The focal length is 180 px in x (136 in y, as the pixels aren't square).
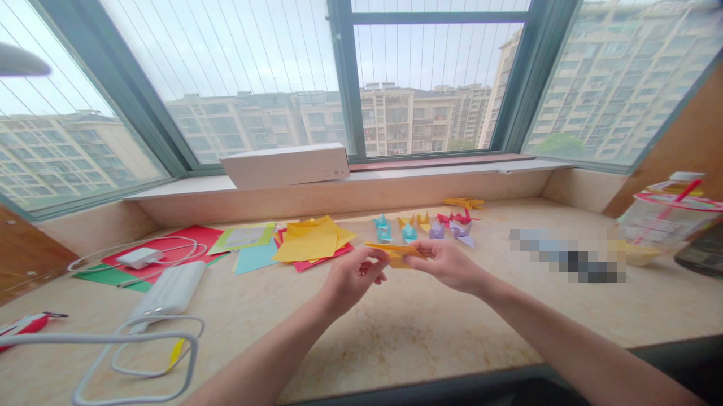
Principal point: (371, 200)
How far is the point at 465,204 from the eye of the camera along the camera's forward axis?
0.68 metres

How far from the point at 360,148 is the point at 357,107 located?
7.80 inches

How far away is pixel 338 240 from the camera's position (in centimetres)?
48.4

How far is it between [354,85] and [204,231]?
87.0 centimetres

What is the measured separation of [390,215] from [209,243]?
1.867 ft

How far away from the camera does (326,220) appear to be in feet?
1.84

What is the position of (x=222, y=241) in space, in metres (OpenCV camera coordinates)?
(-0.437, 0.161, 0.526)

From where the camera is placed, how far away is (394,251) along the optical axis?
0.28 metres

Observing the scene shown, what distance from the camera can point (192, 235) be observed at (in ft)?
1.93

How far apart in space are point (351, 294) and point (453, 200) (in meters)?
0.58

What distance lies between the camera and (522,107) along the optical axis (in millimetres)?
787

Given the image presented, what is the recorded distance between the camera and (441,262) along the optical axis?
25.2 centimetres

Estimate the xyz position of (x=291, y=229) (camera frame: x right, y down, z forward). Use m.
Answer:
(-0.230, 0.112, 0.518)

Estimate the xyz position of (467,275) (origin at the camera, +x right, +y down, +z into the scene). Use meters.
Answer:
(0.126, 0.130, 0.232)

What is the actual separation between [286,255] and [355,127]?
0.67 metres

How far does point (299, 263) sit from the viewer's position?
1.353 feet

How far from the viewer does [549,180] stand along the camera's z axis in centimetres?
70.9
